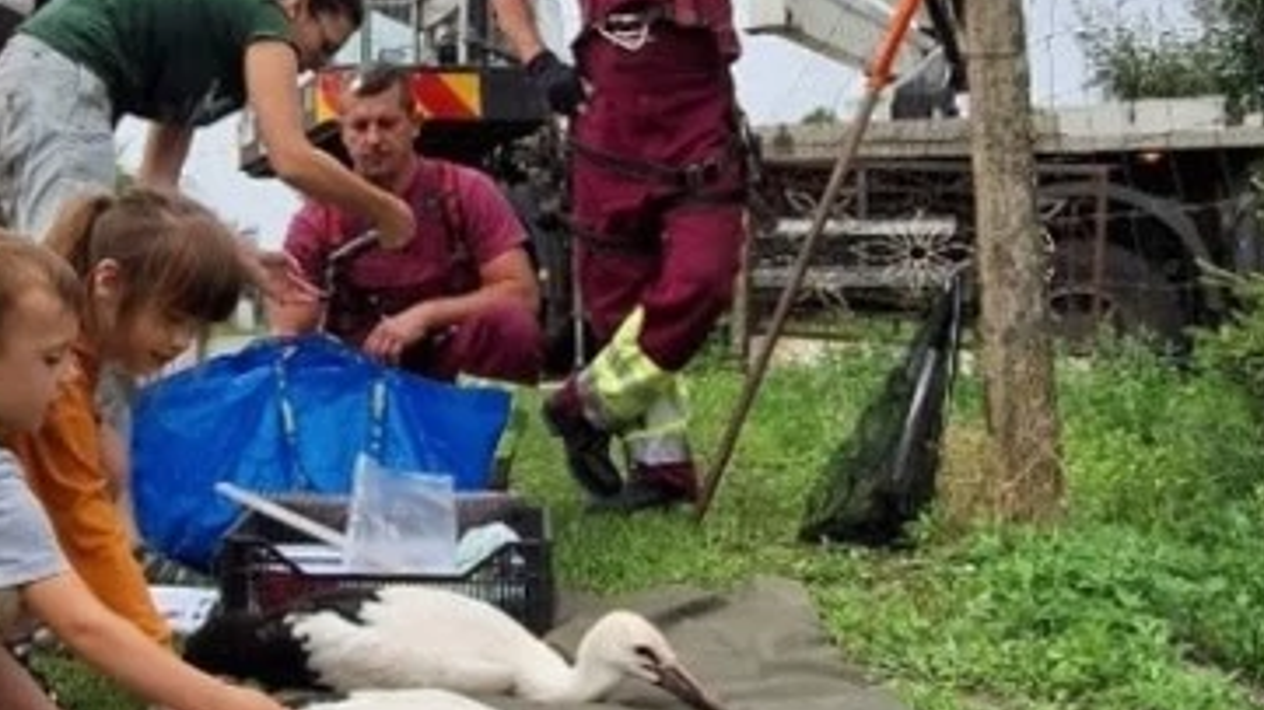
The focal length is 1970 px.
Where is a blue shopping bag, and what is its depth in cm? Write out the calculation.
Pixel: (295, 435)
Endpoints: (138, 459), (505, 396)
Span in the image = sqrt((505 - 138)**2 + (459 - 396)**2) = 372 px
Actual span ~ 69.1 cm
Distance = focal length * actual span / span in the image = 1970 * 69.1 / 372 = 365.9 cm
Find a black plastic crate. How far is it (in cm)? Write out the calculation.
Pixel: (309, 585)
Endpoints: (218, 564), (551, 561)
Span in the image = sqrt((551 - 218)**2 + (564 - 561)**2) = 333 px
Actual span ~ 52.9 cm
Distance = focal length * actual span / span in the image = 1970 * 52.9 / 333 = 313.0 cm
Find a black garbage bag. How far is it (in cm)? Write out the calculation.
Pixel: (894, 438)
Endpoints: (849, 543), (961, 271)
Span in the image = sqrt((961 - 849)**2 + (543 - 271)**2) = 294 px
Actual span ~ 55.6 cm
Distance = focal length * actual span / span in the image = 1970 * 55.6 / 294 = 372.6 cm
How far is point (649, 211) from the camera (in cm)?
446.6
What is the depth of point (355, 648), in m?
2.662
